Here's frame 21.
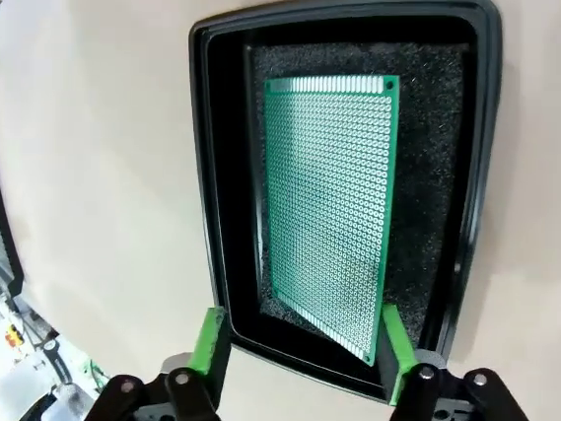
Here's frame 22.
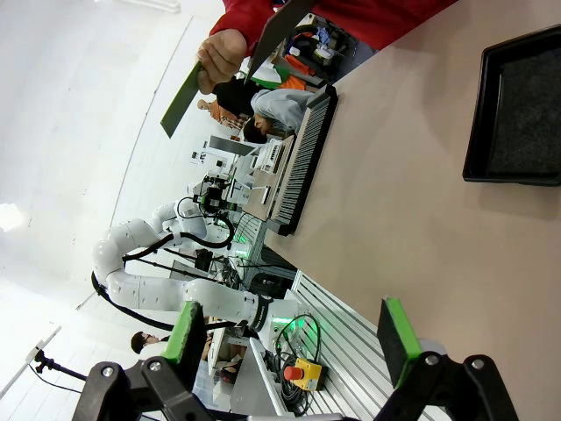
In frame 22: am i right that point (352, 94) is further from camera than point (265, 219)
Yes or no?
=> No.
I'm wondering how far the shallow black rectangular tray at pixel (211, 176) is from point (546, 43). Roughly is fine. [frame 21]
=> I get 17 cm.
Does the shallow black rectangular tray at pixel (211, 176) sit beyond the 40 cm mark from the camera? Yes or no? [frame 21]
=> No.
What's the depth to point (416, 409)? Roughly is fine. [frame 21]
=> I'd estimate 8 cm.
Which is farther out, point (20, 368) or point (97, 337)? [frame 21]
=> My answer is point (20, 368).
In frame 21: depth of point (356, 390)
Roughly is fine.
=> It's 17 cm away.
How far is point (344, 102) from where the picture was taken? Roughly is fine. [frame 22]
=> The depth is 86 cm.
